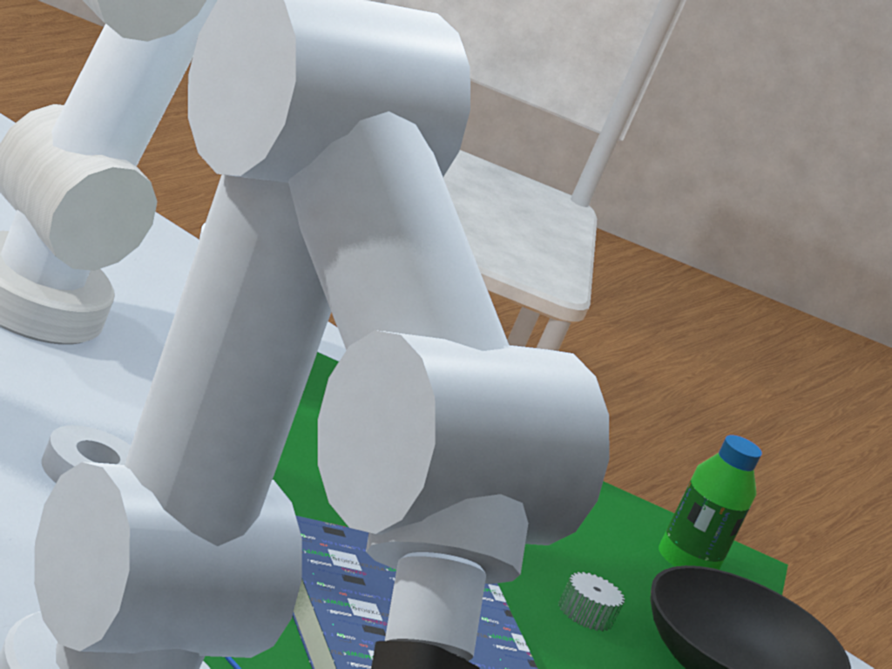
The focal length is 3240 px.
nearer the camera? the gear near (591, 601) or the spot at pixel (738, 6)

the gear near (591, 601)

nearer the camera? the spot at pixel (60, 237) or the spot at pixel (200, 582)

the spot at pixel (200, 582)

nearer the camera? the spot at pixel (675, 564) or the spot at pixel (854, 574)

the spot at pixel (675, 564)

